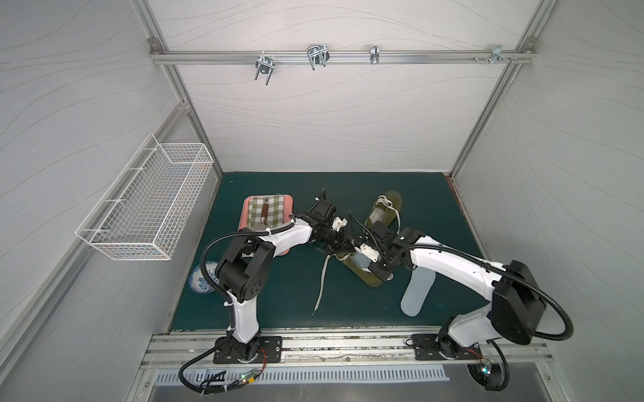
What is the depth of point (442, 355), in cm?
73.9
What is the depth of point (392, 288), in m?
0.872
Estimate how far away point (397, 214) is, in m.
1.041
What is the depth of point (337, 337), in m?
0.788
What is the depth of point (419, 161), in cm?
120.6
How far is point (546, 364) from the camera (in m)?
0.738
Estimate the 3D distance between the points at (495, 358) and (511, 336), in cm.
40.7
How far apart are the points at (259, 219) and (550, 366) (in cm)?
109.0
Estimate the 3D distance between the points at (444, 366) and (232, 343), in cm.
61.6
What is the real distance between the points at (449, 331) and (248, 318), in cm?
51.7
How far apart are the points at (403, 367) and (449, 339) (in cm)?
17.4
